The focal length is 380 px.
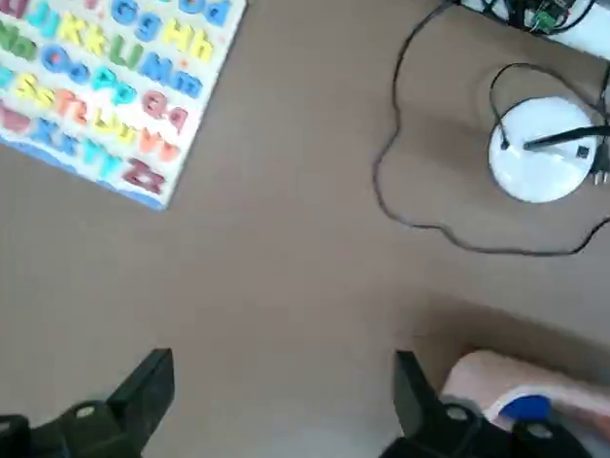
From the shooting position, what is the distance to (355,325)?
21.22 inches

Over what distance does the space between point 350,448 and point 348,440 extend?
0.01 m

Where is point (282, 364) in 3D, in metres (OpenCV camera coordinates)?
(-0.033, 0.197, 0.545)

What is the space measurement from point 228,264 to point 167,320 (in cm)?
12.2

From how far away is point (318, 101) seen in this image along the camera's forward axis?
0.50m

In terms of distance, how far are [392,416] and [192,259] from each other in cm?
37.5

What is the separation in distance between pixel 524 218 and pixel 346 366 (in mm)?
327

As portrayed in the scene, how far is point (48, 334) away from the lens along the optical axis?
21.20 inches

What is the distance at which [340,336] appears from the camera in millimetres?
541

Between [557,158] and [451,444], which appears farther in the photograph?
[557,158]

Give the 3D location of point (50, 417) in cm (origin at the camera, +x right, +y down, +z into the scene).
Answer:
(-38.0, 28.1, 55.4)

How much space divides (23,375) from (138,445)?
0.59 meters

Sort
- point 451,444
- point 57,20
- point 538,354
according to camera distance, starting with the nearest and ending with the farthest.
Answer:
point 451,444 < point 57,20 < point 538,354

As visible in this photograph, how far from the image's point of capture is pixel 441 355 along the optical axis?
0.55m

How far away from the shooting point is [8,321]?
0.54m

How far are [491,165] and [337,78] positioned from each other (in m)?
0.24

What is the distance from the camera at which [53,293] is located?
0.53 m

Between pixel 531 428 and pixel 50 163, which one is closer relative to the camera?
pixel 531 428

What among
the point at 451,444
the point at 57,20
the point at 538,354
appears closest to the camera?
the point at 451,444

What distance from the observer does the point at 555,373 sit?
482mm

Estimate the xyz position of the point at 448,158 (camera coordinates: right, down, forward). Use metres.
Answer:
(0.195, -0.096, 0.511)

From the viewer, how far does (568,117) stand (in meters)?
0.49
